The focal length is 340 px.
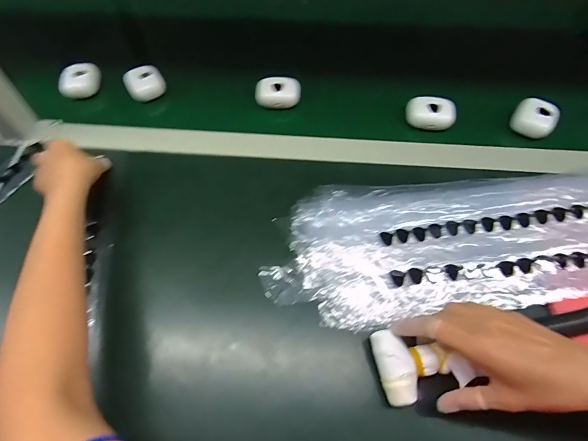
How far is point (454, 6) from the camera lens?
0.69 m

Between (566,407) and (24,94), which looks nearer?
(566,407)

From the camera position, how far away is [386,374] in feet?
1.01

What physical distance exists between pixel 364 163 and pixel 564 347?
0.28 meters

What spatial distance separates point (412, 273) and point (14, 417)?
346mm

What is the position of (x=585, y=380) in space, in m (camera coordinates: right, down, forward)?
(0.198, 0.109, 0.244)

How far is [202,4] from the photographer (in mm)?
669

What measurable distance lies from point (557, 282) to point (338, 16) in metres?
0.62

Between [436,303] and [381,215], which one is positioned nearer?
[436,303]

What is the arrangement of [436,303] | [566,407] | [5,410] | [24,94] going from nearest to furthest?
[5,410] → [566,407] → [436,303] → [24,94]

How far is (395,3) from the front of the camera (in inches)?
27.17

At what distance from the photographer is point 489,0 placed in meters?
0.67

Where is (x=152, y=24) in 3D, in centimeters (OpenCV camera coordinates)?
(-30.7, -42.6, 72.3)

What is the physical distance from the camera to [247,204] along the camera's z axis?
0.42 meters

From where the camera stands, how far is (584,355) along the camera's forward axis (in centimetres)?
25.4

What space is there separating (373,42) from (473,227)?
0.53 metres

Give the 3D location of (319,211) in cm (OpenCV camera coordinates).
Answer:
(2.9, -1.1, 40.4)

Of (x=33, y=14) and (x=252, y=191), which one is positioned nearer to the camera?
(x=252, y=191)

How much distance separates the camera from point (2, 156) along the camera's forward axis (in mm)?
432

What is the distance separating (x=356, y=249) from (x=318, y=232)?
4.7cm

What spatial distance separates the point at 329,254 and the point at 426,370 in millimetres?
141

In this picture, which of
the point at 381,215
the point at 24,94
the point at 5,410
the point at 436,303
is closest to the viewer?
the point at 5,410

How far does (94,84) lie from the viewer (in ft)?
1.65
